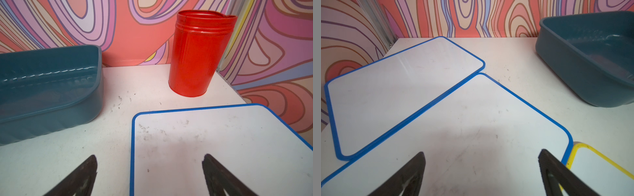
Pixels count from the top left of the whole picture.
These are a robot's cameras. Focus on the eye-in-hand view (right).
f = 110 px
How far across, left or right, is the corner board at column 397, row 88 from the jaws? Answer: Left 16.6 cm.
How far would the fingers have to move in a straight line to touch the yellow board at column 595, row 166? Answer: Around 17.3 cm.
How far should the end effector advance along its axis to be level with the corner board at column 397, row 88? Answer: Around 14.7 cm.
